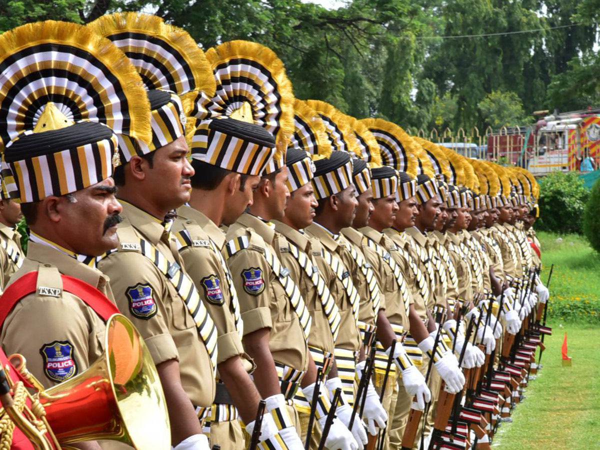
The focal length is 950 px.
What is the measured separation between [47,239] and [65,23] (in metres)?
0.69

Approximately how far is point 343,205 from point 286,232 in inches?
40.1

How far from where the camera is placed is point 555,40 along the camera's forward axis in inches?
1841

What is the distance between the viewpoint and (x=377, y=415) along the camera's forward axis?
5.50 metres

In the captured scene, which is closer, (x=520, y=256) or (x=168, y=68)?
(x=168, y=68)

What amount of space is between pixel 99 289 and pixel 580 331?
15.3m

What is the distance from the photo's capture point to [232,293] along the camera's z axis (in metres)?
3.66

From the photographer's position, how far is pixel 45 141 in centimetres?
275

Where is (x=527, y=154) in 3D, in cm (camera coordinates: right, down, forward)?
(741, -229, 3112)

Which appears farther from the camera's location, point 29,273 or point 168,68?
point 168,68

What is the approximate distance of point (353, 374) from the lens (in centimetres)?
546

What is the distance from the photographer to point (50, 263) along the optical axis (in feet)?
8.95

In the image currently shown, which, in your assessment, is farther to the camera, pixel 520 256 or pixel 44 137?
pixel 520 256

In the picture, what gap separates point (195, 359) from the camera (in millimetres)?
3254

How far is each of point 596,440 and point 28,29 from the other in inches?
283

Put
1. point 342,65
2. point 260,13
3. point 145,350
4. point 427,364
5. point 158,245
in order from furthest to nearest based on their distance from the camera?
point 342,65 → point 260,13 → point 427,364 → point 158,245 → point 145,350

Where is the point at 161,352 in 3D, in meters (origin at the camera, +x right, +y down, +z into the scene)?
(-0.44, 0.40, 3.02)

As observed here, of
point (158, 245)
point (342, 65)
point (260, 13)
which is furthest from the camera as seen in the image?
point (342, 65)

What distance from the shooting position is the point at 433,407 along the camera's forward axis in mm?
9305

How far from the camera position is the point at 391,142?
326 inches

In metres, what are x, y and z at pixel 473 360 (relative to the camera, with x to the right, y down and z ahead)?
(1.48, 1.16, 8.14)

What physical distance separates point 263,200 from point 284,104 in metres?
0.47

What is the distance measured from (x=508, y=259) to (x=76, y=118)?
507 inches
